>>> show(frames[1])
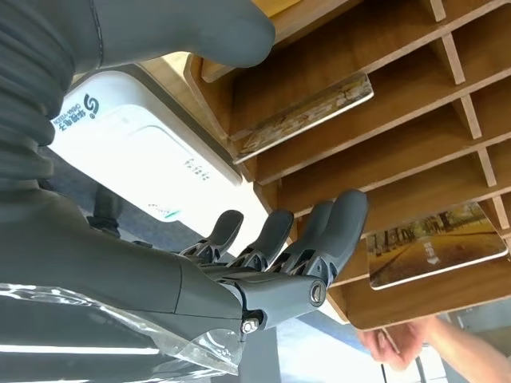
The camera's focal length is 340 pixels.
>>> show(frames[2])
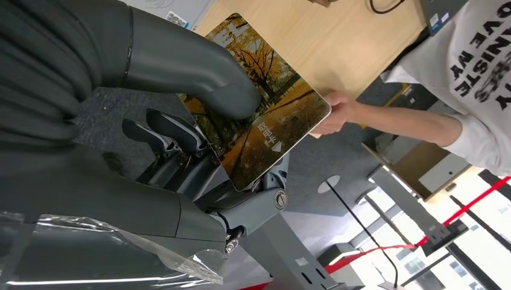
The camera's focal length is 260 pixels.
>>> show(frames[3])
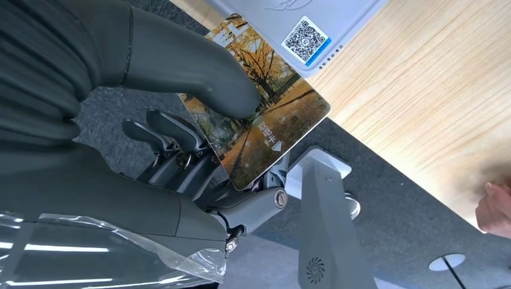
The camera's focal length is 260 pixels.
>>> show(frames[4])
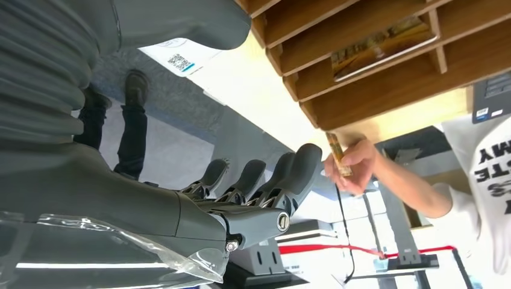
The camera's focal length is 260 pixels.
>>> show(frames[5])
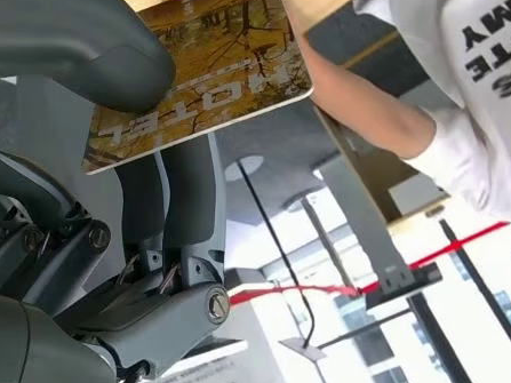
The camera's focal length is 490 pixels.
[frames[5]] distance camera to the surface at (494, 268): 517.6 cm.
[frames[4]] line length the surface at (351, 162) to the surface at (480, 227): 43.4 cm.
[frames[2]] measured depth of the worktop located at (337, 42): 45.5 cm.
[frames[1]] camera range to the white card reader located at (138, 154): 23.8 cm.
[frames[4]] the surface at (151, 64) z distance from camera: 131.2 cm.
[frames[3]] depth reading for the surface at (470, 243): 200.6 cm.
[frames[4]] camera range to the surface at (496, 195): 63.9 cm.
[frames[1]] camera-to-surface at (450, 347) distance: 54.4 cm.
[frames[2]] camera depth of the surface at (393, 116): 60.7 cm.
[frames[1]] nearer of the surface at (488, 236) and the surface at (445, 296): The surface at (488, 236).
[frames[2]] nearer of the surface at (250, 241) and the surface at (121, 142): The surface at (250, 241).
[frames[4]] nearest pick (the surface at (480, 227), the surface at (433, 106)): The surface at (433, 106).
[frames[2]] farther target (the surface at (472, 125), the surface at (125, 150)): The surface at (125, 150).
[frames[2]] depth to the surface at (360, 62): 51.9 cm.
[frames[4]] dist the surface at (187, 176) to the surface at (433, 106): 178.0 cm.
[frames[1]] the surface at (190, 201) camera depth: 27.7 cm.
